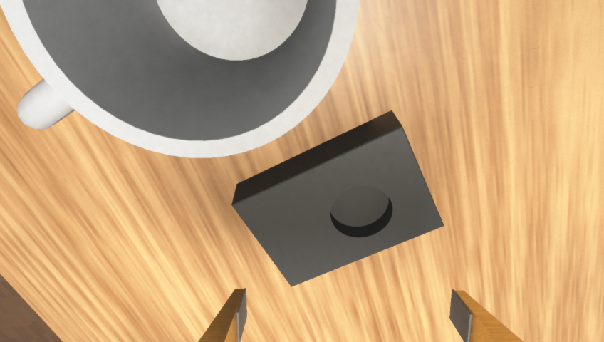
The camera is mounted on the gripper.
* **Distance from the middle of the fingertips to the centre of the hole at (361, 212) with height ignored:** 0.8 inches
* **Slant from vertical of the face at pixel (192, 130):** 1 deg
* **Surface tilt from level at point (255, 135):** 0 deg
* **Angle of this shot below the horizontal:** 61 deg
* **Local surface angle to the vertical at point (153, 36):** 2 deg
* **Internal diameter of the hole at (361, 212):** 1.1 inches
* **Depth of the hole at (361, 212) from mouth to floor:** 0.3 inches
